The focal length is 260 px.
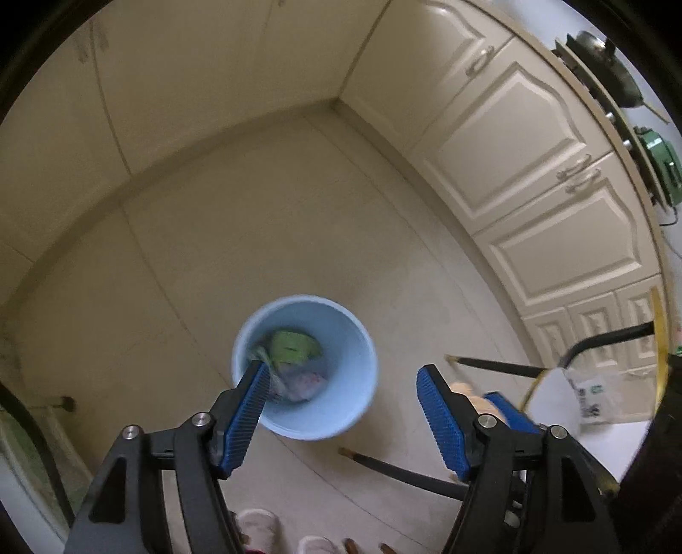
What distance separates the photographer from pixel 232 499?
55.0 centimetres

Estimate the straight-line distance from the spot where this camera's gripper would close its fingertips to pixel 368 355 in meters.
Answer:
0.45

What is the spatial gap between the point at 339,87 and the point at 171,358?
1.13 metres

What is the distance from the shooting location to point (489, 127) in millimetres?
635

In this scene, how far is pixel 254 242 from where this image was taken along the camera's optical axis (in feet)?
2.50

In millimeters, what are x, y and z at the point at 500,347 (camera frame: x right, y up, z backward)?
(661, -202, -1008)

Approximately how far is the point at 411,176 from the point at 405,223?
230mm

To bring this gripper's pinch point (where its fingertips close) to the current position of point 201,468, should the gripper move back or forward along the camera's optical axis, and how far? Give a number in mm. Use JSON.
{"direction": "back", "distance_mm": 75}

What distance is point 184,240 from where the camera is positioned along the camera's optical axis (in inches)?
26.94

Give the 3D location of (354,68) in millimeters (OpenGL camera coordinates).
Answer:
(41, 902, -779)

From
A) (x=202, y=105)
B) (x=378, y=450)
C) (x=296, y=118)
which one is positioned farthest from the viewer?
(x=296, y=118)

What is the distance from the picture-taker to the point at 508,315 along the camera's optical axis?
1.05 meters

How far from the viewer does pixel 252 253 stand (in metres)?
0.75

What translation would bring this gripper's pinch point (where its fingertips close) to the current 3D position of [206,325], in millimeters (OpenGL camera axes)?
(-363, -34, -526)

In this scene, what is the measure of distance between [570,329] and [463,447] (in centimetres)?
114.8

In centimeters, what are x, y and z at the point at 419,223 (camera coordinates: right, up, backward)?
(29.1, 29.2, -100.1)

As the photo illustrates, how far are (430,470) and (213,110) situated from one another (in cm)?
133.5

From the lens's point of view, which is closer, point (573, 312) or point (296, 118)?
point (573, 312)

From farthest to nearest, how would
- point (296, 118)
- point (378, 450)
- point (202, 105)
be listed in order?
point (296, 118) → point (378, 450) → point (202, 105)

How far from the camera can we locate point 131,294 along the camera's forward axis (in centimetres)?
59.2

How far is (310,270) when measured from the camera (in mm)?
803

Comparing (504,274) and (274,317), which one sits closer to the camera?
(274,317)

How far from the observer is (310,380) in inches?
25.96

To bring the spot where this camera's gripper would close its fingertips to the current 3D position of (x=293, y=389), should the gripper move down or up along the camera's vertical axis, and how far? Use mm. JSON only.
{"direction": "down", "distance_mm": 187}

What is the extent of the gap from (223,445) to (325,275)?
75.7 cm

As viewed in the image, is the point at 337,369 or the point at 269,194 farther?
the point at 269,194

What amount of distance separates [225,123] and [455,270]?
0.99 m
